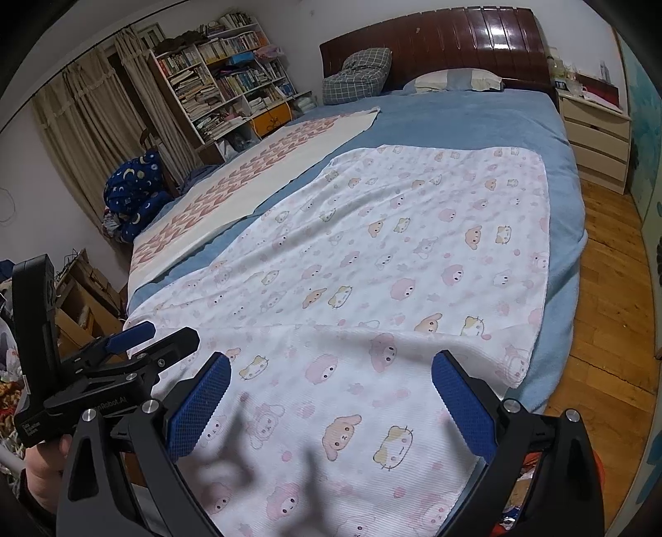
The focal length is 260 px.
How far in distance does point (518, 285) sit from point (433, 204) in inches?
8.56

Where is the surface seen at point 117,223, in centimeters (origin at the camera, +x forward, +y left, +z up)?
(150.3, 177.5, 47.3)

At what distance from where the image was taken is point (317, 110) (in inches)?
69.82

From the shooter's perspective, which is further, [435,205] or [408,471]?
[435,205]

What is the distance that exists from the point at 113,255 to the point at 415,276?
2.874 metres

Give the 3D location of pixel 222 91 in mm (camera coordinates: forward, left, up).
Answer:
(1825, 1085, 1886)

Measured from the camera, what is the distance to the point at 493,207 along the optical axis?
30.8cm

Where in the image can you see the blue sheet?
(454, 120)

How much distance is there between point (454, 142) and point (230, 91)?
2.451 metres

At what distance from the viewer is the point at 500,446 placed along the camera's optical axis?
0.050 meters

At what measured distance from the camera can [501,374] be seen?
152mm

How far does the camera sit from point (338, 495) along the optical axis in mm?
136

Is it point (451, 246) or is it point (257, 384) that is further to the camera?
point (451, 246)

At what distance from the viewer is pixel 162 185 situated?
1.597 m

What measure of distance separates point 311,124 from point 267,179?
2.684ft

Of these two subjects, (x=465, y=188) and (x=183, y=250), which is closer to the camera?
(x=465, y=188)

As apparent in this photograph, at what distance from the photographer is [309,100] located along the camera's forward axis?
2226 millimetres

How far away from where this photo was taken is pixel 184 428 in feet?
0.224
